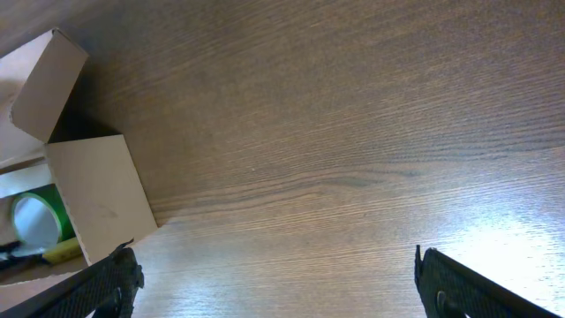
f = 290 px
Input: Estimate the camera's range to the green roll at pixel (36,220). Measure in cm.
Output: around 37.0 centimeters
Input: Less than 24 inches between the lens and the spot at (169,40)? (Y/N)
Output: Y
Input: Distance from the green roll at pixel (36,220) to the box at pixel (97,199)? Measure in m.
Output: around 0.137 meters
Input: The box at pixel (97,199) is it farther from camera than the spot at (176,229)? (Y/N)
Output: N
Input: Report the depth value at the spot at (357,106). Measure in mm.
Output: around 287 millimeters
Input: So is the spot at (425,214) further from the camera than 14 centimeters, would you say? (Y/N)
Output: Y
